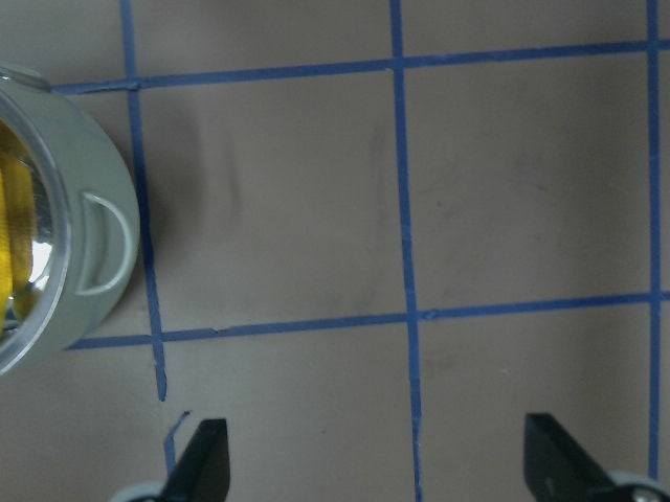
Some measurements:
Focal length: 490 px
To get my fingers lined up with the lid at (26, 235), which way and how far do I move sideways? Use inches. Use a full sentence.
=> The left/right displacement of the lid at (26, 235) relative to the tool tip is 9.7 in to the left.
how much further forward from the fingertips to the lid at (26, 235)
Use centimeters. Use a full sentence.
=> Depth-wise, along the approach, the lid at (26, 235) lies in front of the fingers by 21.0 cm.
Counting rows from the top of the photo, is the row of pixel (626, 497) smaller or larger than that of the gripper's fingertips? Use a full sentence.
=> The row number is larger for pixel (626, 497).
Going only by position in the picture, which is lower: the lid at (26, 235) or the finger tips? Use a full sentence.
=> The finger tips are lower in the picture.
